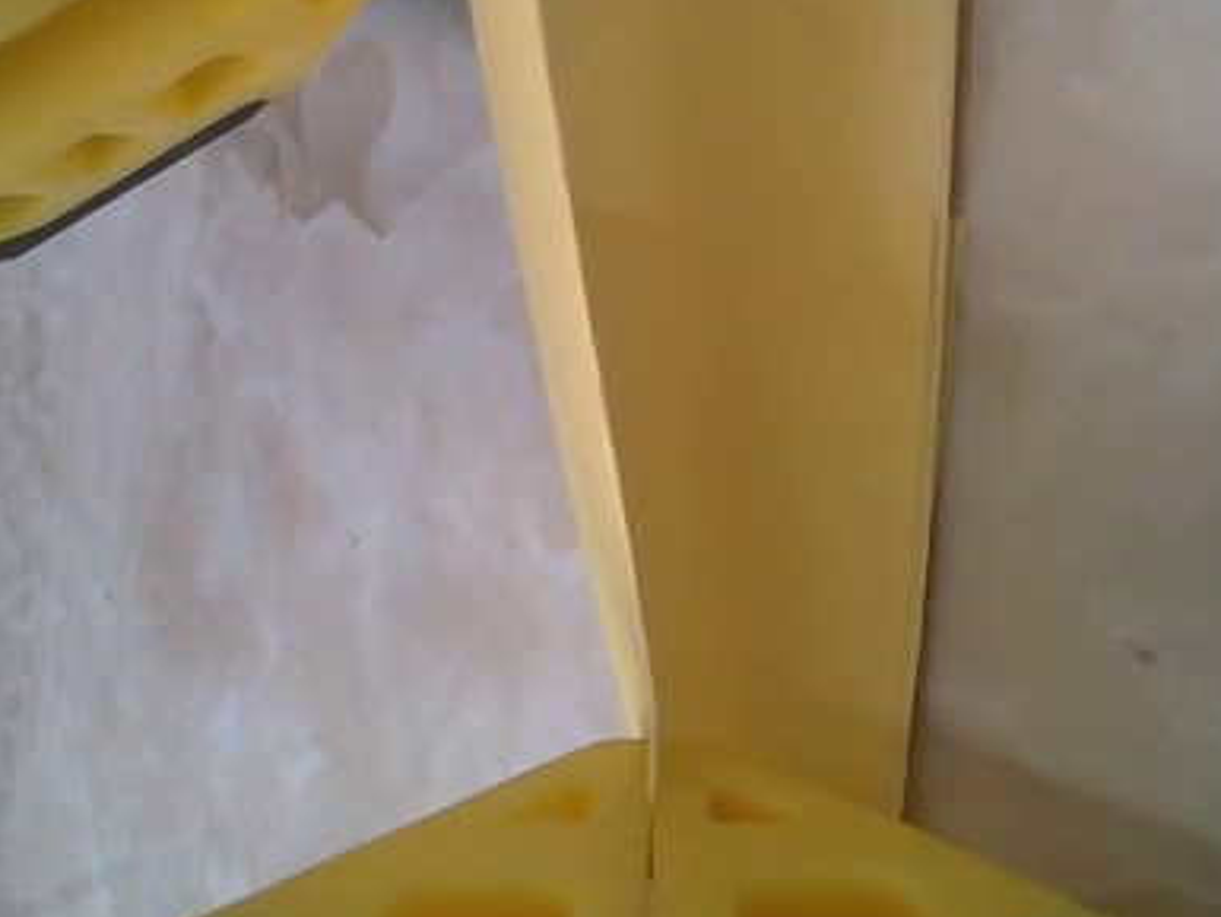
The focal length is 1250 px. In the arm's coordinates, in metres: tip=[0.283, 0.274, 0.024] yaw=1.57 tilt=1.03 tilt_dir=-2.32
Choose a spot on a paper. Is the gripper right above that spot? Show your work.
Paper: pixel (746, 195)
Going straight down, the gripper lands at: (802, 781)
Error right in the image ≈ 0.013 m (measured parallel to the ground, though from here the point appears left of the landing spot)
Error up in the image ≈ 0.044 m
Image right, in the arm's axes = (cos(yaw), sin(yaw)) = (cos(1.57), sin(1.57)) = (0.001, 1.000)
Image up, in the arm's axes = (-sin(yaw), cos(yaw)) = (-1.000, 0.001)
Move = error right * image right + error up * image up = 0.013 * (0.001, 1.000) + 0.044 * (-1.000, 0.001) = (-0.044, 0.013) m
New position = tip + move = (0.283, 0.274) + (-0.044, 0.013) = (0.239, 0.287) m
Length of the move = sqrt((-0.044)^2 + 0.013^2) = 0.046 m
Lined up (within 0.02 m)? 0.046 >= 0.02, so no
